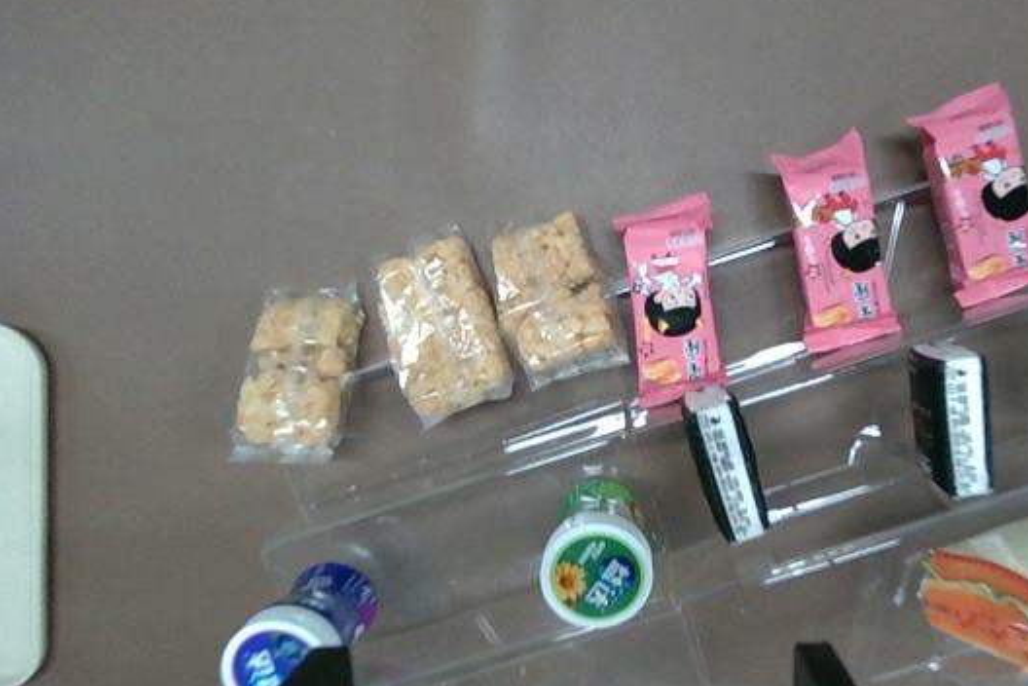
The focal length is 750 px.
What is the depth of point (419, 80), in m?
0.49
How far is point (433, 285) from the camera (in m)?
0.48
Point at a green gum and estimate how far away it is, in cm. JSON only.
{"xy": [598, 556], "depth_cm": 36.4}
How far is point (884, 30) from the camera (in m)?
0.49
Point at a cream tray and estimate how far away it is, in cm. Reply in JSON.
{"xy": [10, 511], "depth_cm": 52.7}
